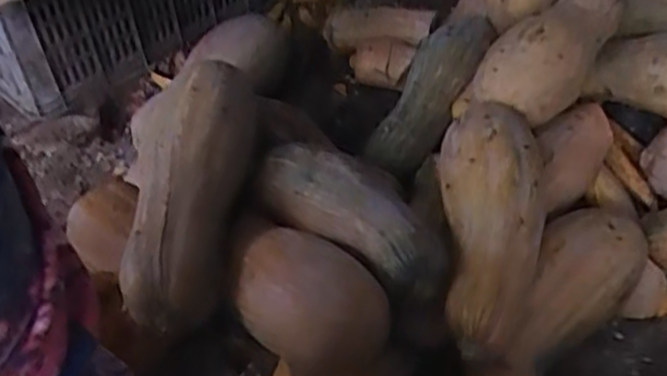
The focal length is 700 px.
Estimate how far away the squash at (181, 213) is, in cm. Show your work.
Edges: (203, 61), (169, 330)
True size ≈ 35.0 cm
Apparent size = √((203 - 169)² + (330 - 61)²) = 271 px
Depth = focal length · true size / apparent size = 700 · 35.0 / 271 = 90.4 cm
